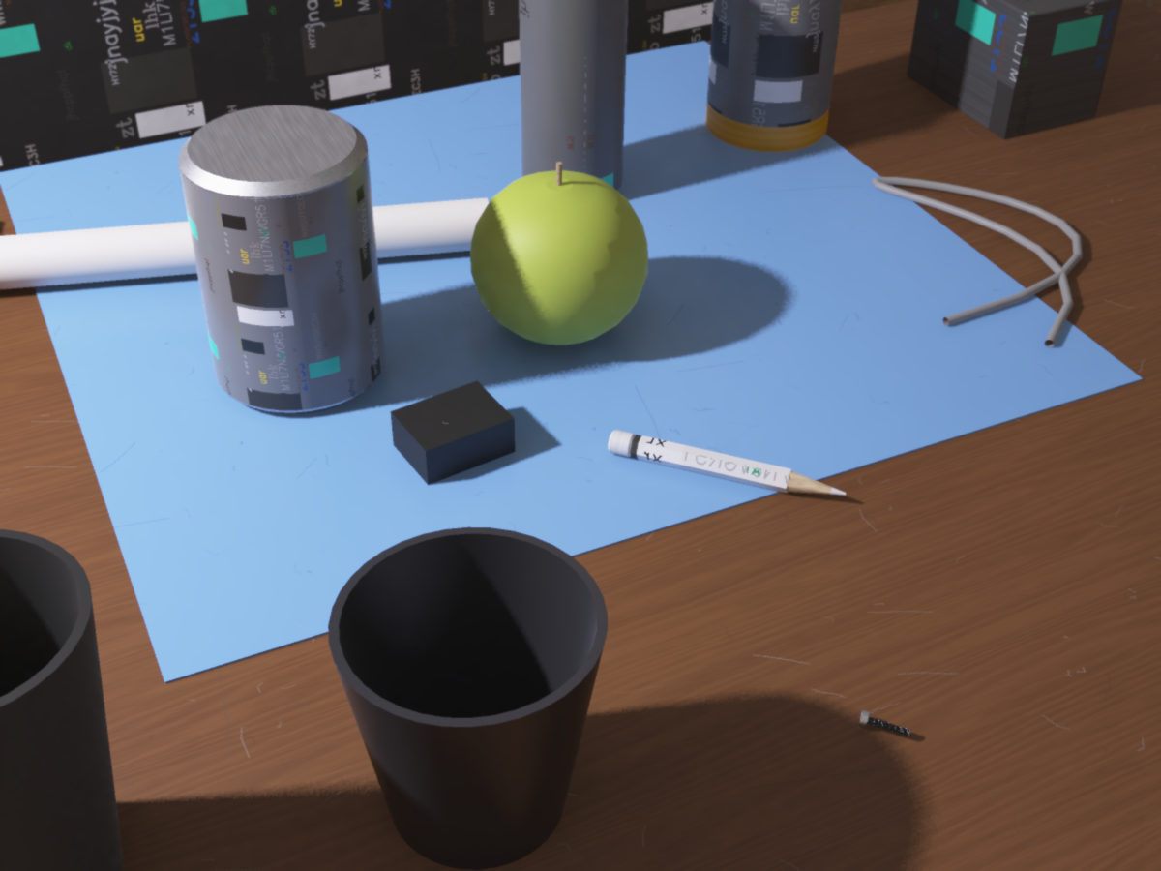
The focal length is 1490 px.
A straight line from the block @ <453, 432> to the can @ <285, 256> would be 3.7 inches long.
Measured point to point, the spot at pixel <684, 625> and the cup @ <470, 660> are 3.6 inches apart.
The actual distance between the spot at pixel <481, 596> and the spot at pixel <374, 559> is close to 1.5 inches.
